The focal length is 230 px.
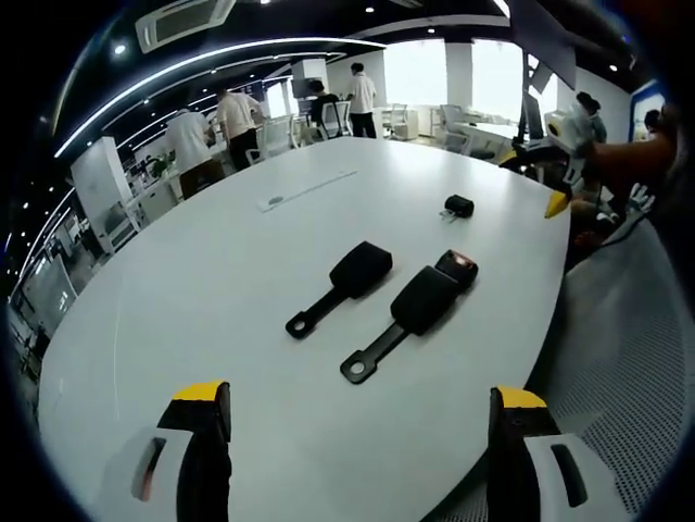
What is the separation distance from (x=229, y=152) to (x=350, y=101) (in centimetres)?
170.3

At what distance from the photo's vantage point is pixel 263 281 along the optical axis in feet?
1.044

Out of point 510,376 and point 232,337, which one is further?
point 232,337

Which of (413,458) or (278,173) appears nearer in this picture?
(413,458)

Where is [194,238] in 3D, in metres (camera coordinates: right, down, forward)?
(-0.387, -0.091, 0.447)

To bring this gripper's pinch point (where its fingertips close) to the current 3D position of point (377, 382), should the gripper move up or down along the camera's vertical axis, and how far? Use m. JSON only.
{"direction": "down", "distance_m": 0.043}

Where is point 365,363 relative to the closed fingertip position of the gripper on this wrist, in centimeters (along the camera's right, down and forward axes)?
(0.5, 2.7, 10.0)

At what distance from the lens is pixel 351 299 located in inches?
11.00

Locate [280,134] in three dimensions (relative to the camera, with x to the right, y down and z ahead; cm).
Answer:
(-77.6, -145.3, 193.4)

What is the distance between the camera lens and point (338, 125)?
2456 millimetres

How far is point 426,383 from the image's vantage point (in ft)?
0.646

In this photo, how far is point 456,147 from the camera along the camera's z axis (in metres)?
2.061

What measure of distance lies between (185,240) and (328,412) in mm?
526

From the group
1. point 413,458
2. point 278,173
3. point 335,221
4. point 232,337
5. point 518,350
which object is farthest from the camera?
point 278,173

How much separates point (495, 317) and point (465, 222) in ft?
0.678

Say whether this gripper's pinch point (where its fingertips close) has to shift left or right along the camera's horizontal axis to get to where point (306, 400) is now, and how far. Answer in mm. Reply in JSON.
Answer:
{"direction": "left", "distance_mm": 51}

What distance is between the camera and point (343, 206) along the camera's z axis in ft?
1.481

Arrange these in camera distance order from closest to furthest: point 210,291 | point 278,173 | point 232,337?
point 232,337 < point 210,291 < point 278,173

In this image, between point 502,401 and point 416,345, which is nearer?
point 502,401

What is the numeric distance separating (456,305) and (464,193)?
1.094ft

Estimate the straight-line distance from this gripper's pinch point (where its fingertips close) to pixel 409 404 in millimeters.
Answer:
101

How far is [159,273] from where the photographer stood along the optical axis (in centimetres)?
37.1

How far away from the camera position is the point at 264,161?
2.806 feet

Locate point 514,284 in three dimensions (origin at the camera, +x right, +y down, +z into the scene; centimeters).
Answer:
(22.0, 1.1, 26.7)

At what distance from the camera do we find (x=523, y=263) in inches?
11.51

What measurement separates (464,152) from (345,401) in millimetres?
2453

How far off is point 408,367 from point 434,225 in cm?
25.7
